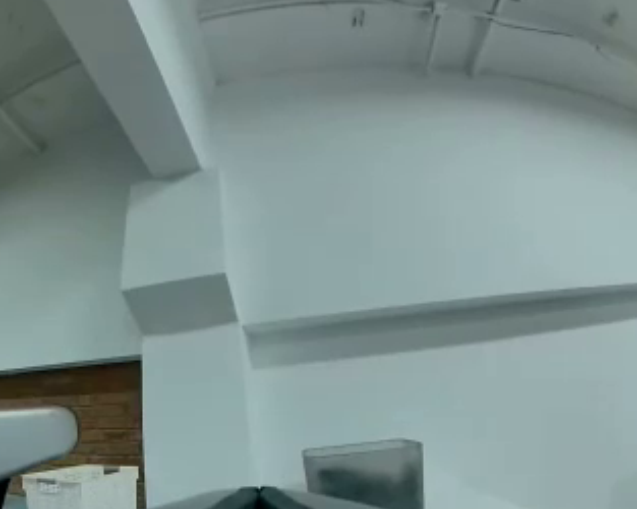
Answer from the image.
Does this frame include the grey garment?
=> No.
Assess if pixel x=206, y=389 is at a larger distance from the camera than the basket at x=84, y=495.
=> Yes.
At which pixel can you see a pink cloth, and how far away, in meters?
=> The camera can't see the pink cloth from here.
